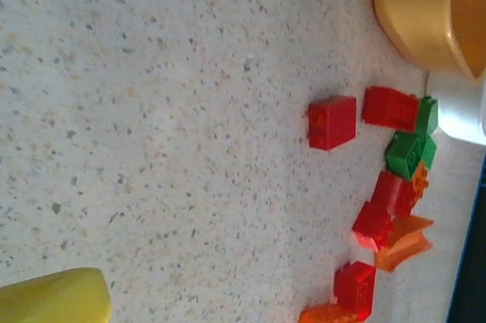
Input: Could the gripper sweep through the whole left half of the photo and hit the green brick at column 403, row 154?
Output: No
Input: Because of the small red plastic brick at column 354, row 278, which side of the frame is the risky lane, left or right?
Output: Right
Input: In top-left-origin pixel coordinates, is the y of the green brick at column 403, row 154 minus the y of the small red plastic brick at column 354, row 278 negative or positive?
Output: Negative
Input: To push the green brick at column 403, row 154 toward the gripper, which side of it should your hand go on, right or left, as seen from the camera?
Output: Right
